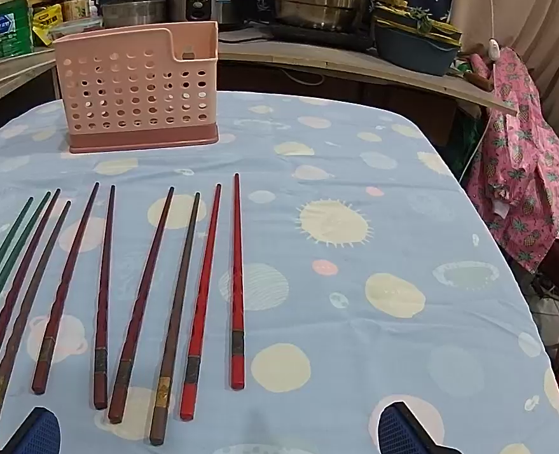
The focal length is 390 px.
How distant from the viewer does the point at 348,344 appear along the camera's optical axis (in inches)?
9.50

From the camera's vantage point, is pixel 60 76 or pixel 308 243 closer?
pixel 308 243

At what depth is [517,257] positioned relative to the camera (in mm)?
979

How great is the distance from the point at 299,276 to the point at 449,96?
2.543 ft

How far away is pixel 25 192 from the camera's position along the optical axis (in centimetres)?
35.6

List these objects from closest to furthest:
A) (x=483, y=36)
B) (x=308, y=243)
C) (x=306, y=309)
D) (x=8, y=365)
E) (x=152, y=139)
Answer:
1. (x=8, y=365)
2. (x=306, y=309)
3. (x=308, y=243)
4. (x=152, y=139)
5. (x=483, y=36)

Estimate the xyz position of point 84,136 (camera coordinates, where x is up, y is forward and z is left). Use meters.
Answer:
(0.119, 0.430, 0.229)

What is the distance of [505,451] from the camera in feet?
0.60

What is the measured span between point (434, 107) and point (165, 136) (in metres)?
0.77

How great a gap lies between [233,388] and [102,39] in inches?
14.71

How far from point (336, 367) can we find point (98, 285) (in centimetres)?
17.5

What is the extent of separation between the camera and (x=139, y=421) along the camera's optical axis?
7.19 inches

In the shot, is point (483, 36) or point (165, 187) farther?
point (483, 36)

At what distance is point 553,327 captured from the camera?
1.33m

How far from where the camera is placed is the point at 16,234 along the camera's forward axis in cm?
30.1

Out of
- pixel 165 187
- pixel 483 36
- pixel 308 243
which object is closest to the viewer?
pixel 308 243

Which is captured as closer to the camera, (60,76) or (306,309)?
(306,309)

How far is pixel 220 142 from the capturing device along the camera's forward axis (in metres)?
0.47

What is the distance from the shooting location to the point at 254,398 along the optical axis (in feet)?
0.67

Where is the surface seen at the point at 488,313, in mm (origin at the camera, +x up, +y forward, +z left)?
(-60, 278, -168)

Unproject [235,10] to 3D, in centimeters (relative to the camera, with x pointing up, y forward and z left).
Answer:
(65.6, 105.3, 10.4)

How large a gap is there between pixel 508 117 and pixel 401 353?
39.08 inches

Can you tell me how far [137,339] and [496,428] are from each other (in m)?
0.24
